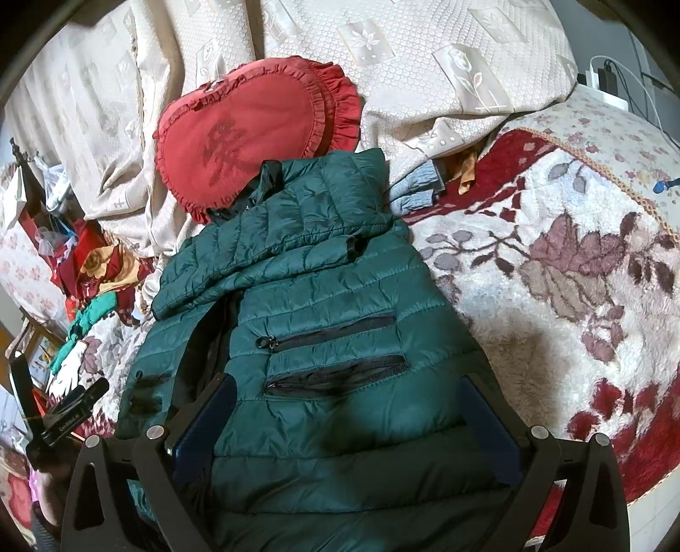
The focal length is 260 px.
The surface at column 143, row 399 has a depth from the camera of 10.2 inches.
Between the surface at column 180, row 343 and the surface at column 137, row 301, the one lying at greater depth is the surface at column 137, row 301.
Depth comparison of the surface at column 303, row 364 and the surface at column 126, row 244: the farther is the surface at column 126, row 244.
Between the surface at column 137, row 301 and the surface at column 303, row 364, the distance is 22.2 inches.
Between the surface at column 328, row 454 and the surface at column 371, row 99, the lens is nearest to the surface at column 328, row 454.
